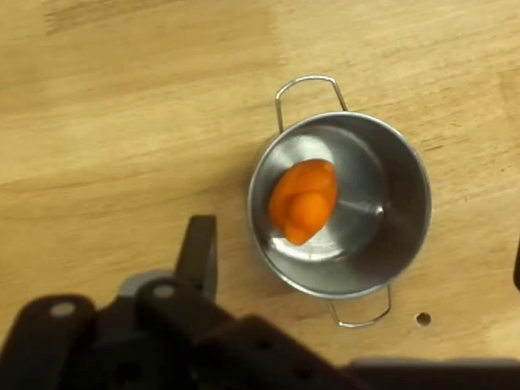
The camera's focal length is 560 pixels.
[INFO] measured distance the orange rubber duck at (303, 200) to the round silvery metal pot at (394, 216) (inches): 2.6
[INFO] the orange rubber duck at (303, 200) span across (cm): 3.4
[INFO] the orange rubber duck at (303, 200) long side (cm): 4.8
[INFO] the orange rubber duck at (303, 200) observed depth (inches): 11.7
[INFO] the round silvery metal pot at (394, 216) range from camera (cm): 33.1
